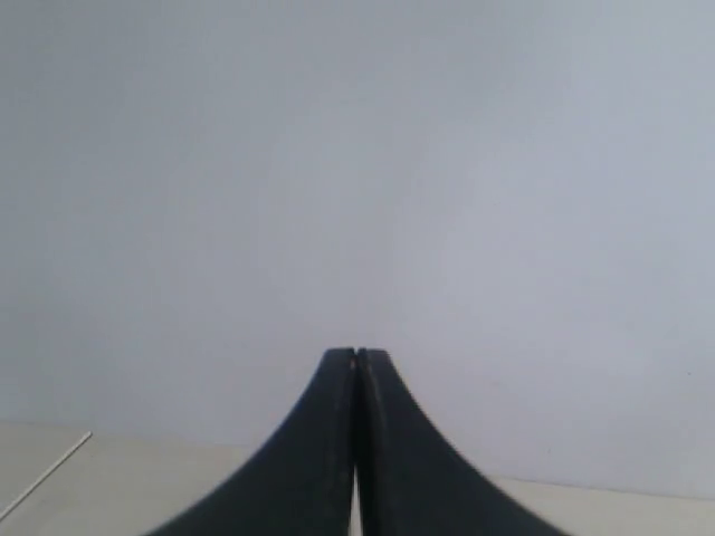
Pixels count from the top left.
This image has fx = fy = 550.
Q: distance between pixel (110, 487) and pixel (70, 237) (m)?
Approx. 0.295 m
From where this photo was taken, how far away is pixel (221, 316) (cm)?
Approx. 68.8 cm
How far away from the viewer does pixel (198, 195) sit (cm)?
Approx. 65.7 cm
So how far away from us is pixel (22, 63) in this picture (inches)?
Approx. 24.7 in
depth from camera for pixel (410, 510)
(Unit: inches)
Approx. 2.5 in
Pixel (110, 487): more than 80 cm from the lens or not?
No
